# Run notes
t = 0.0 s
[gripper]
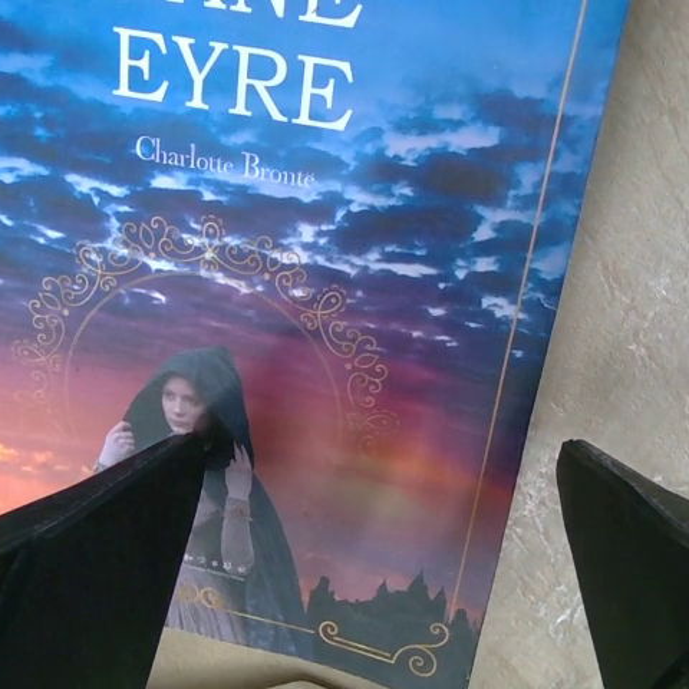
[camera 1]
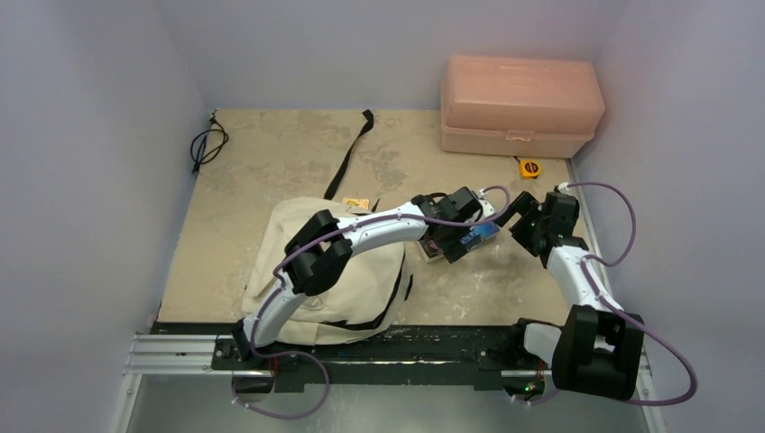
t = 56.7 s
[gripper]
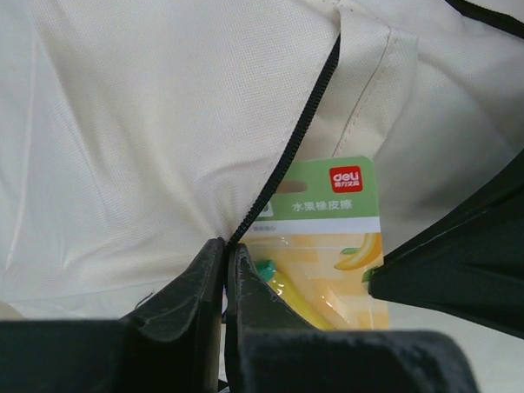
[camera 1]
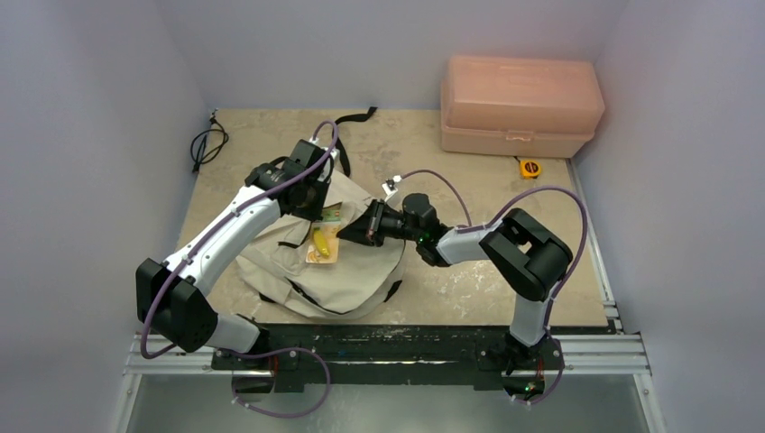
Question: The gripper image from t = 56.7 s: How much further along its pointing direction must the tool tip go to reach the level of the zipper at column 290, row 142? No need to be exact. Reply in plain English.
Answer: The forward distance from the fingertips along the approach axis to the zipper at column 290, row 142 is 5 cm.

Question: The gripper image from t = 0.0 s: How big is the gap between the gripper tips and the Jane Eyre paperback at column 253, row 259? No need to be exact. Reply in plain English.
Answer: Measured at the fingertips, my distance to the Jane Eyre paperback at column 253, row 259 is 5 cm.

